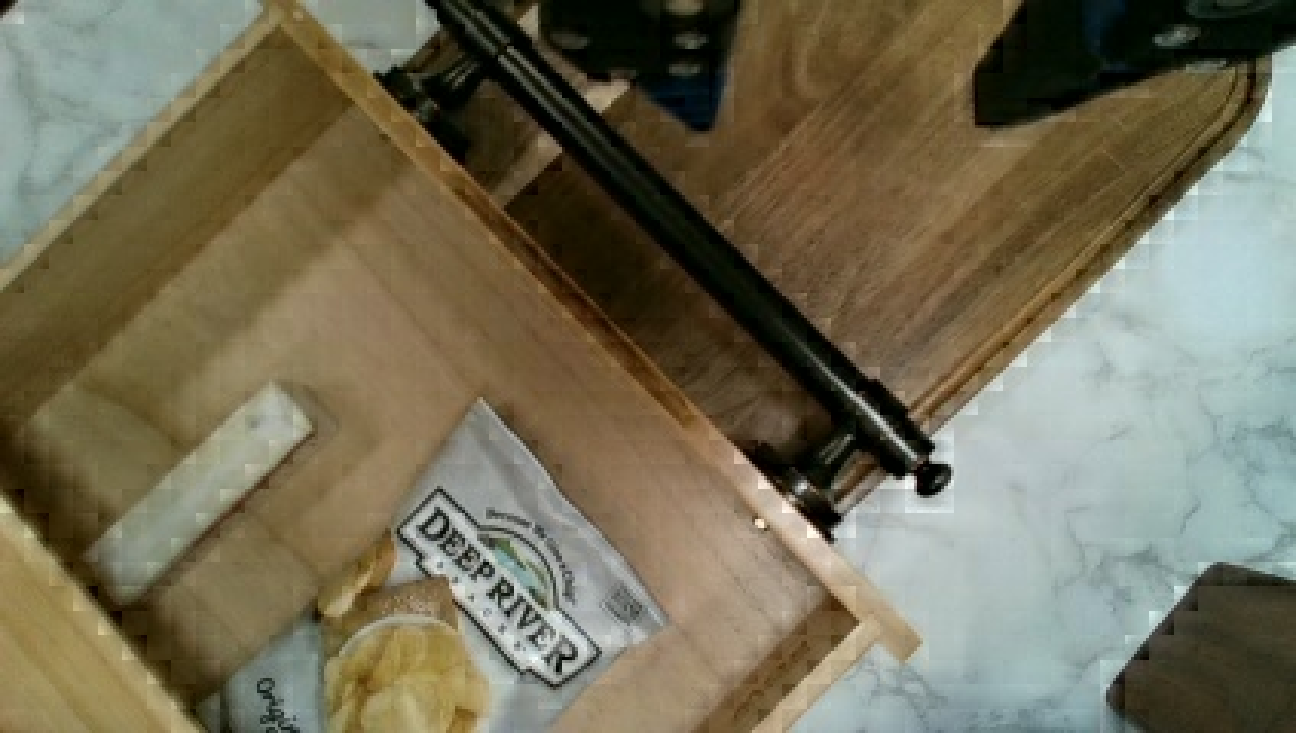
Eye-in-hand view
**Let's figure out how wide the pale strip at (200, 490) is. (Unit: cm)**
I'd estimate 3.1 cm.

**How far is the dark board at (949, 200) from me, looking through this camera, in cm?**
45.3 cm or so.

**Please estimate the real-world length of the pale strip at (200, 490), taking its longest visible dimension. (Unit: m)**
Roughly 0.115 m at its longest.

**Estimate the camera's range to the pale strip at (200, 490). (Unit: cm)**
40.9 cm from the camera.

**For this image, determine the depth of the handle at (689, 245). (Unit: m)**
Maybe 0.391 m.

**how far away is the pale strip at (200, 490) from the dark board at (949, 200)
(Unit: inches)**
Best guess: 14.4 in.

